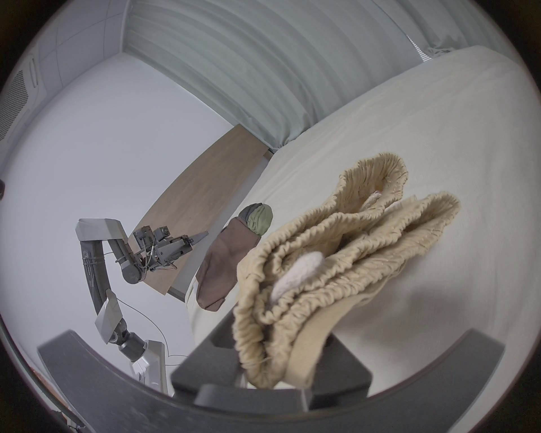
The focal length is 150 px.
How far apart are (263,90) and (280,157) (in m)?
0.584

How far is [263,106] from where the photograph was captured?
3.490ft

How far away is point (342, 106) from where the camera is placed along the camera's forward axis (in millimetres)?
824

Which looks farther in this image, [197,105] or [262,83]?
[197,105]

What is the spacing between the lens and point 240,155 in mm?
1206

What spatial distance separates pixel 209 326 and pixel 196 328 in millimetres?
116

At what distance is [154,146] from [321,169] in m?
1.206

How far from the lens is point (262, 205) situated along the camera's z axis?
1.993 ft

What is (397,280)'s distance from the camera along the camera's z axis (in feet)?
0.434

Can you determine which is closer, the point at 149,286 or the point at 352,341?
the point at 352,341

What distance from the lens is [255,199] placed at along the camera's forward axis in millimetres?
811

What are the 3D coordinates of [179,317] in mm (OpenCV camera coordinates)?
(-585, 650, 735)

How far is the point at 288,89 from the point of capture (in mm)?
852

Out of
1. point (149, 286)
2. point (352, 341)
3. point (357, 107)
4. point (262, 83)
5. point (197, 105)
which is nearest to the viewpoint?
point (352, 341)

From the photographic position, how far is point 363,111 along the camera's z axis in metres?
0.486

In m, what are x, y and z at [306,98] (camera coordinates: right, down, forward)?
(0.278, -0.888, 0.894)

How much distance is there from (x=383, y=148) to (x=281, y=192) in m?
0.400

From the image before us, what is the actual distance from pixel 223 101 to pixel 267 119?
0.467 meters

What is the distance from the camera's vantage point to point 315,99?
868 millimetres

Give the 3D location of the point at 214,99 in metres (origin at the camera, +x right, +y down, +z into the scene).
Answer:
(-0.521, -1.100, 1.084)

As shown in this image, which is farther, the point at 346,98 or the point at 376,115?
the point at 346,98

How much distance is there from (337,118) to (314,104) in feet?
1.160

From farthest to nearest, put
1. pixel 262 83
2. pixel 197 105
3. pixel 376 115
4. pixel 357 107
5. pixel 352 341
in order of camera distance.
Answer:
pixel 197 105, pixel 262 83, pixel 357 107, pixel 376 115, pixel 352 341
